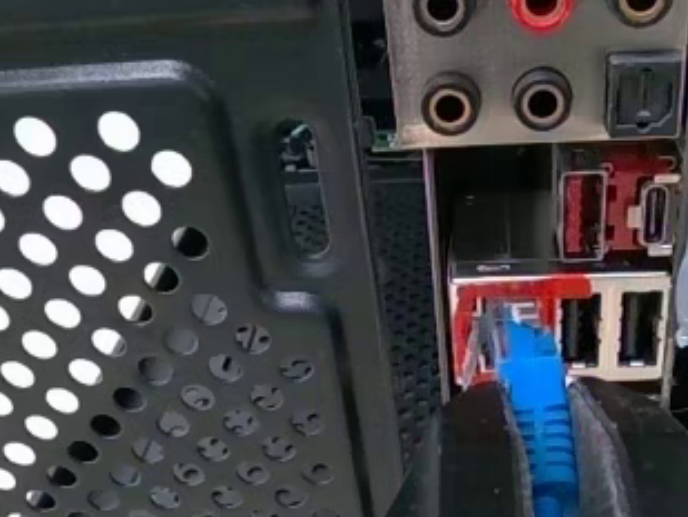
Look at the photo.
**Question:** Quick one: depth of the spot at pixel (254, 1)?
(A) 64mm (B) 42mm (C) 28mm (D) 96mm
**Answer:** D

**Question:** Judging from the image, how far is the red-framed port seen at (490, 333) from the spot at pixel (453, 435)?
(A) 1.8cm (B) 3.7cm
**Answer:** B

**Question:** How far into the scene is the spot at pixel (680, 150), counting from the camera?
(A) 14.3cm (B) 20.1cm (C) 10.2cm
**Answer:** C

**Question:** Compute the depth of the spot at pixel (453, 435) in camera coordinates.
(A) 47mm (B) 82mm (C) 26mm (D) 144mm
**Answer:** B

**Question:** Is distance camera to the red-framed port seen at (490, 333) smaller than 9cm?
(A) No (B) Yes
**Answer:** A

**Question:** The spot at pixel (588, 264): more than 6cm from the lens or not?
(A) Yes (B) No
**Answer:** A

